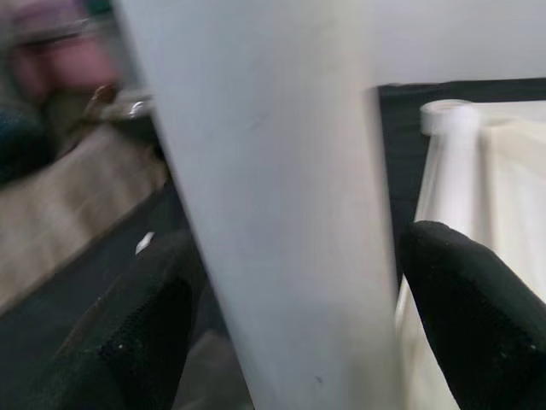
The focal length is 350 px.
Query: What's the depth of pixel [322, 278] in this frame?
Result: roughly 6.6 centimetres
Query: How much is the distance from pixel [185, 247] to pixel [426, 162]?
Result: roughly 43.0 centimetres
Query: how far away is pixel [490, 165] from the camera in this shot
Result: roughly 36.1 centimetres
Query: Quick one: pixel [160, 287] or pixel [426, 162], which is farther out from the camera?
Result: pixel [426, 162]
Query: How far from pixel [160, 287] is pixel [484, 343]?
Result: roughly 6.3 centimetres
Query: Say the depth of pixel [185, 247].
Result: roughly 8.3 centimetres
